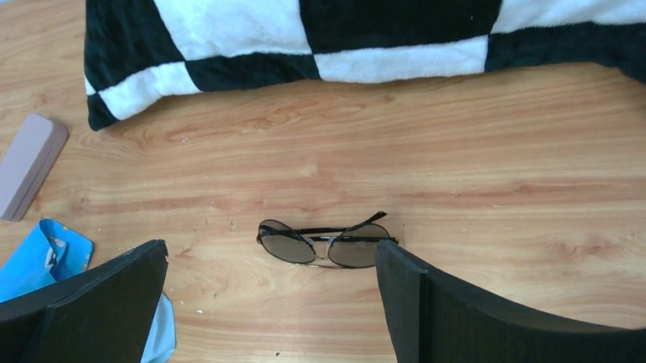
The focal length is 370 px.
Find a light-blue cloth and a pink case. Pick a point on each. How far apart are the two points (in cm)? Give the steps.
Light-blue cloth: at (48, 258), depth: about 49.7 cm
Pink case: at (41, 137), depth: about 53.3 cm
Difference across the image: about 17.6 cm
Depth difference = 53.3 - 49.7 = 3.6 cm
Straight-line distance = sqrt(difference across the image^2 + depth difference^2) = sqrt(17.6^2 + 3.6^2) = 18.0 cm
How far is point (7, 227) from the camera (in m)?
0.56
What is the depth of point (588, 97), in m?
0.33
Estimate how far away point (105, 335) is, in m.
0.10
